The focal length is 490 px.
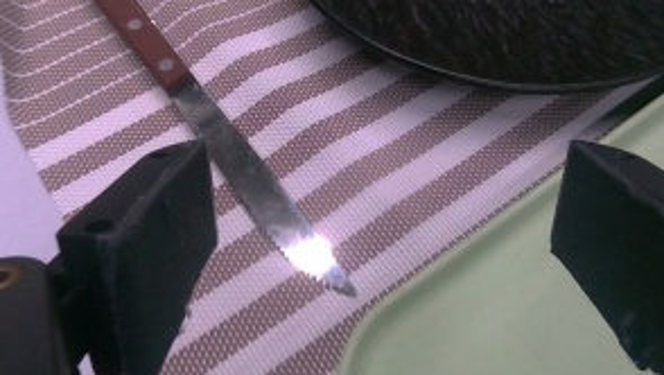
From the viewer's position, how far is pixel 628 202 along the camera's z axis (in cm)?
8.4

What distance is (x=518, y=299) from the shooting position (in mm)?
156

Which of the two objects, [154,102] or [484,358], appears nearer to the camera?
[484,358]

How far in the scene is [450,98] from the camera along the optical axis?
19.9 cm

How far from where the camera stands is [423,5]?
0.205m

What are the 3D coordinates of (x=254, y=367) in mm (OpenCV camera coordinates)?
(-25, 57, 153)

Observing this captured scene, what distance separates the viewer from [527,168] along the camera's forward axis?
0.183 metres

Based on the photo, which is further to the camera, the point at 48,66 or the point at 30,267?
the point at 48,66

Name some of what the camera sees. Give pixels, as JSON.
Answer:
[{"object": "knife", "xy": [213, 134]}]

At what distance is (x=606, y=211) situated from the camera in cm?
9.0

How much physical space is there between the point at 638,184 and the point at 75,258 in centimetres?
9.3

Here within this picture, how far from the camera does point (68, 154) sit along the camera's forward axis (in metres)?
0.193

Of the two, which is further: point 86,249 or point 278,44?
point 278,44

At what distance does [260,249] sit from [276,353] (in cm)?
3.6

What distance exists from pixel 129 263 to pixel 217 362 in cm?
9.1

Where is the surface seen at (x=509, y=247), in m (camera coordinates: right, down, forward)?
(0.060, 0.020, 0.163)

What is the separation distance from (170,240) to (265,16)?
159mm

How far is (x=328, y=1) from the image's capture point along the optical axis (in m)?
0.194
